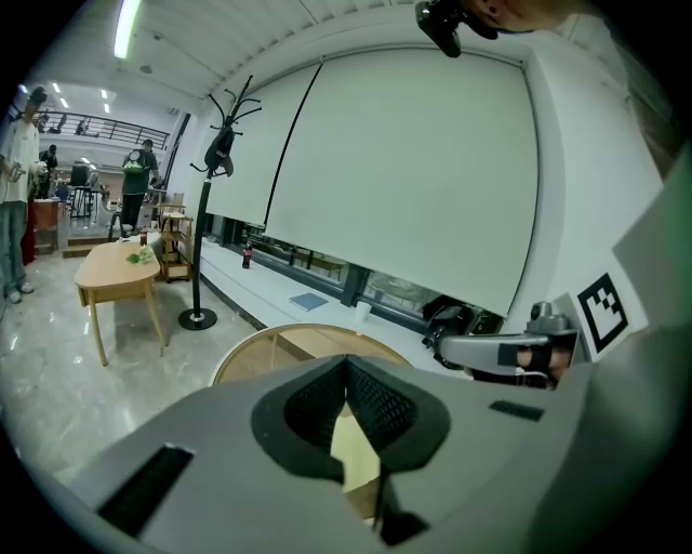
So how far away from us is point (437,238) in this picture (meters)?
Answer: ~0.763m.
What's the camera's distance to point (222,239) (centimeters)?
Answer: ~170.4cm.
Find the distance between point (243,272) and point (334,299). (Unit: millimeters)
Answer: ~775mm.
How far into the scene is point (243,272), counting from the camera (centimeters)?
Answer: ~119.9cm.
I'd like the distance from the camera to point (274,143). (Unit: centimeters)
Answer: ~115.6cm.
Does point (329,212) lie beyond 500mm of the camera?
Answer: Yes.
